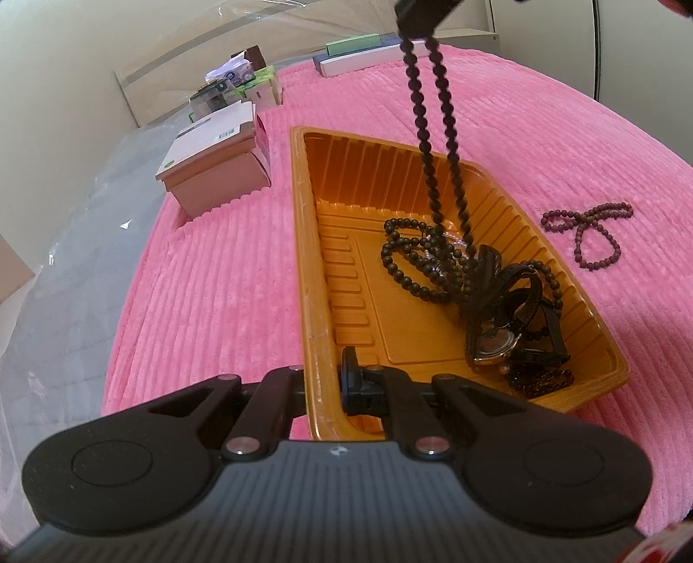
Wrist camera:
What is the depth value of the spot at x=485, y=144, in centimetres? 41.0 cm
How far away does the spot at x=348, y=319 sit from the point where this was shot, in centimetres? 20.1 cm
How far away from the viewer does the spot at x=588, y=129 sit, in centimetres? 39.3 cm
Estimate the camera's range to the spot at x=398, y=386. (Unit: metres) 0.089 m
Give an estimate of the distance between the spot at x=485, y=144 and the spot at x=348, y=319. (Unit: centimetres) 36.9 cm
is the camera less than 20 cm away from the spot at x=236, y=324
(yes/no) no
